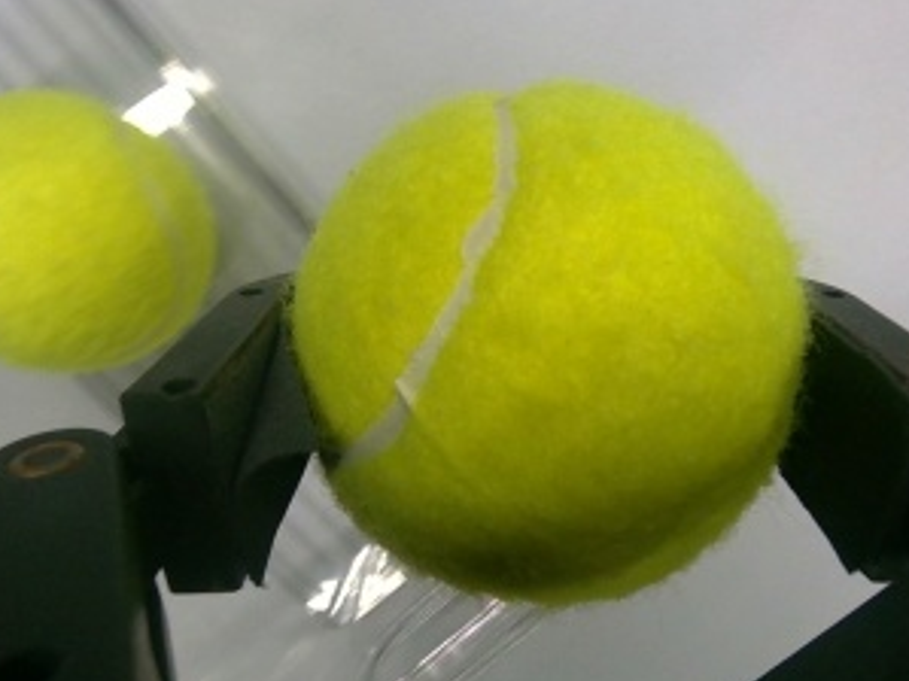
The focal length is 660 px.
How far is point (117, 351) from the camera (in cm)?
15.1
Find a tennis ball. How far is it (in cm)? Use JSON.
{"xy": [47, 217], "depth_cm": 12.9}
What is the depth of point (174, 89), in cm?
19.2
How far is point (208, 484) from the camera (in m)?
0.075
